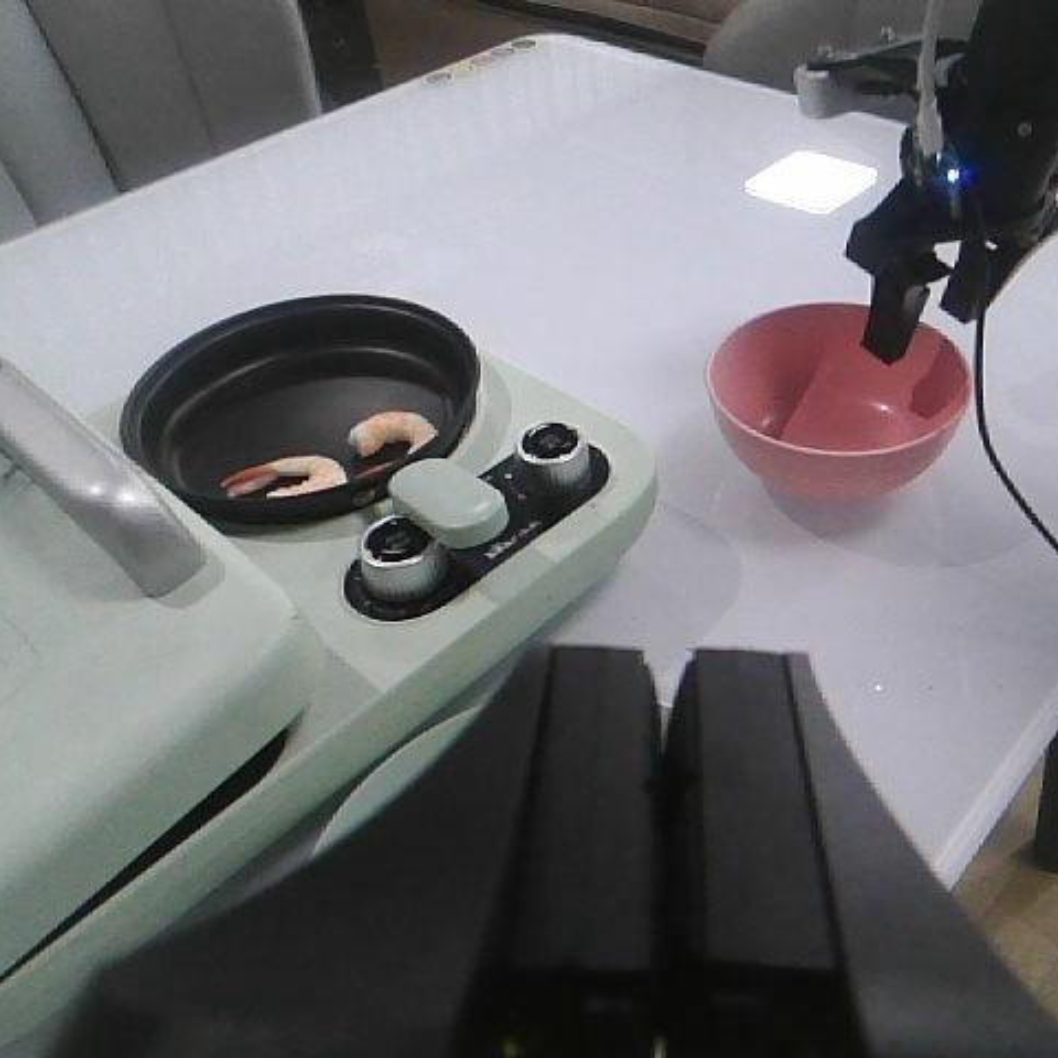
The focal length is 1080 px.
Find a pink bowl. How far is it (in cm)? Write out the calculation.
Position in the image: (832, 424)
Edge pixels: (713, 402), (966, 402)
Size in the image = 966 - 713 = 253 px
Physical size ≈ 13.0 cm
Distance from the camera = focal length * physical size / size in the image = 1080 * 13.0 / 253 = 55.5 cm
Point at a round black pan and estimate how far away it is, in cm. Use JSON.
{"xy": [274, 384], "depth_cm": 57.3}
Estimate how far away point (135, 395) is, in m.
0.525
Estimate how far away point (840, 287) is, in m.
0.730
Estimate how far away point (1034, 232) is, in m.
0.489
